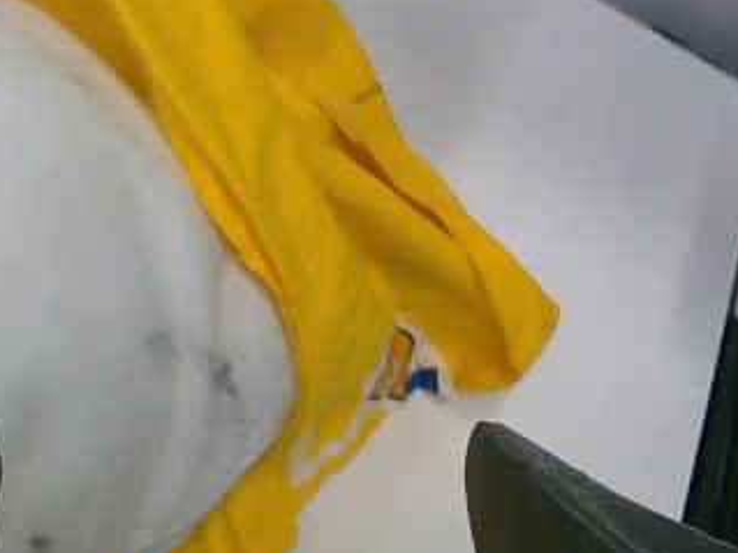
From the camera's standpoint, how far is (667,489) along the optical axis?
444mm

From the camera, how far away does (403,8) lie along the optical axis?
55.3cm

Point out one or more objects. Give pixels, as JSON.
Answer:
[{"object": "pillowcase", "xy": [269, 163]}]

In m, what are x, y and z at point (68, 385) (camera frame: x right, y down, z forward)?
(-0.074, 0.026, 0.214)

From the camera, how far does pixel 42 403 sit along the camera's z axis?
0.678 ft

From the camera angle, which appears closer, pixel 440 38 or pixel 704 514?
pixel 704 514

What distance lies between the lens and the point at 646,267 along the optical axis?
51.8cm

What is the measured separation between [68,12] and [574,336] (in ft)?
1.003

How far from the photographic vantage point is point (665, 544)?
95mm

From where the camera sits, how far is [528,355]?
41.5 cm

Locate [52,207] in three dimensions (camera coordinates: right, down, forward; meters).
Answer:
(-0.078, -0.017, 0.217)

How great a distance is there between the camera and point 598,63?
23.57 inches

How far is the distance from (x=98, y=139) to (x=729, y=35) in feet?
1.854

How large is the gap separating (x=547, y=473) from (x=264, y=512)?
9.72 inches

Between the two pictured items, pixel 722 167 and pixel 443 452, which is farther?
pixel 722 167

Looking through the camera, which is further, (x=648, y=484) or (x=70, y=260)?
(x=648, y=484)

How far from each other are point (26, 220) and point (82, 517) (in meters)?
0.078

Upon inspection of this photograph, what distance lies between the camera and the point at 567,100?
22.33 inches
